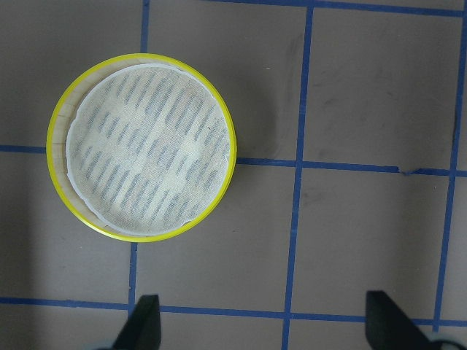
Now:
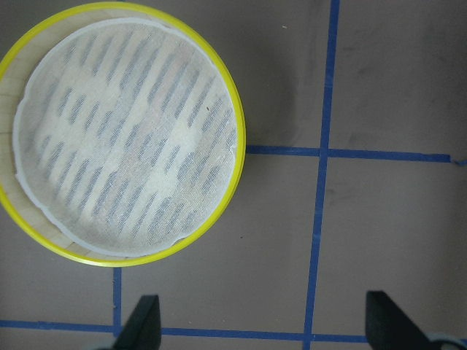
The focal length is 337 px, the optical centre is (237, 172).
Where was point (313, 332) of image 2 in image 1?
[292, 311]
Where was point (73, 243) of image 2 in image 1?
[106, 226]
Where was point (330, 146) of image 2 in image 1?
[303, 159]
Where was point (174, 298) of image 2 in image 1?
[178, 281]
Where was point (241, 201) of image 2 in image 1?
[233, 202]
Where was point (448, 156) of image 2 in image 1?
[397, 167]
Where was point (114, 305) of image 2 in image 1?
[130, 287]
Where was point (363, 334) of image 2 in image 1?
[333, 313]
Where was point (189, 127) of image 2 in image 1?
[195, 141]
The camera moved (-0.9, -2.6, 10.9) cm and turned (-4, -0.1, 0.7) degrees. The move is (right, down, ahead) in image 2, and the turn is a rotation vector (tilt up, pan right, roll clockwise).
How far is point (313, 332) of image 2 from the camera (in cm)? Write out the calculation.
Same point in image 1: (292, 311)
Lens distortion: small
Without the rotation = (292, 311) rotated by (4, 0.1, -0.7) degrees = (293, 284)
Shift in y = 284 - 332 = -48 px
Pixels from centre = 284 - 172 = 112 px
Depth = (focal length * move down - pixels from centre * move ahead) / shift = (337 * (-2.6) - 112 * 10.9) / (-48) = (-876.2 - 1220.8) / (-48) = -2097 / (-48) = 43.7 cm
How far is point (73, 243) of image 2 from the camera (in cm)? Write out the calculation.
Same point in image 1: (106, 226)
Lens distortion: small
Without the rotation = (106, 226) rotated by (4, 0.1, -0.7) degrees = (108, 204)
Shift in y = 204 - 243 = -39 px
Pixels from centre = 204 - 172 = 32 px
Depth = (focal length * move down - pixels from centre * move ahead) / shift = (337 * (-2.6) - 32 * 10.9) / (-39) = (-876.2 - 348.8) / (-39) = -1225 / (-39) = 31.4 cm
